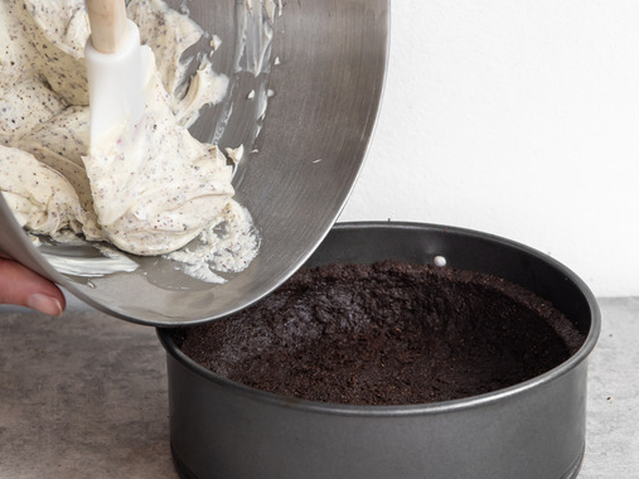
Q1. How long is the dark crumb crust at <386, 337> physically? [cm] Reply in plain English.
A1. I'd guess 19.0 centimeters.

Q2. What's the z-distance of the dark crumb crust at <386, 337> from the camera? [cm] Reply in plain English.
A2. Roughly 69.6 centimeters.

